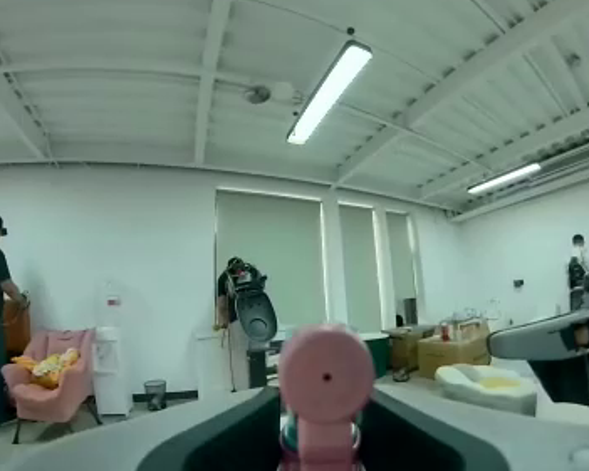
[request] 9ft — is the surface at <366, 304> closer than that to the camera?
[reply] No.
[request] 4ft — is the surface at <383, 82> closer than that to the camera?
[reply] No.
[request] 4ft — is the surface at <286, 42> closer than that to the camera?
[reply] No.
